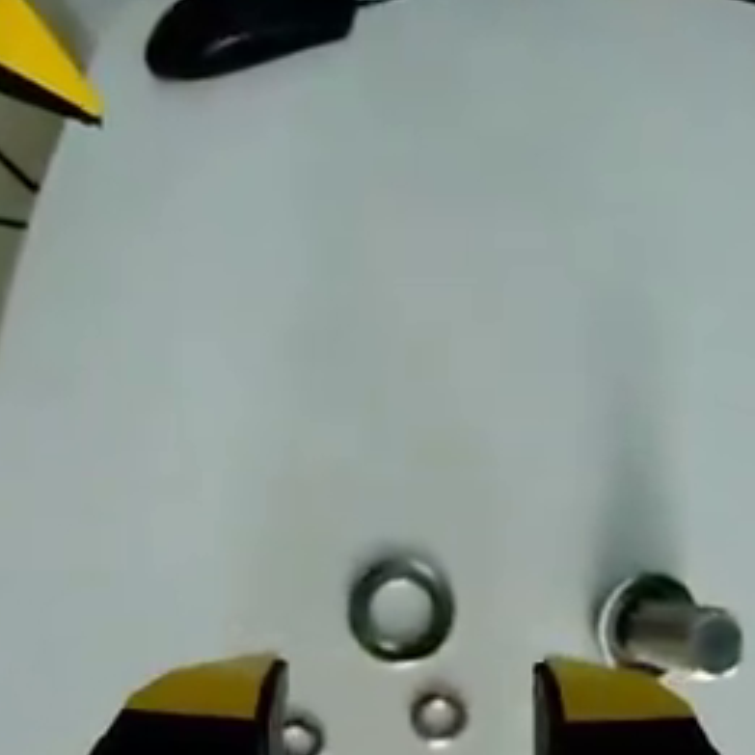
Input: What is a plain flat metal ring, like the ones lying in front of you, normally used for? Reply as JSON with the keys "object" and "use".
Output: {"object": "washer", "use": "spreading the load of a fastener such as a bolt or nut"}
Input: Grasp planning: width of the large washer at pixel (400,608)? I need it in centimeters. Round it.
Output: Approximately 3 centimetres
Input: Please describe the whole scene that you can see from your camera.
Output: I'm looking down at a pale, smooth surface with some metal rings and a cylindrical metal piece near the bottom of the view. Two yellow and black gripper fingers reach in from the bottom edge. A rounded black object sits at the top, and there is another yellow and black shape in the upper left corner.
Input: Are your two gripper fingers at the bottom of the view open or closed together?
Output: They are open, with a clear gap between them.
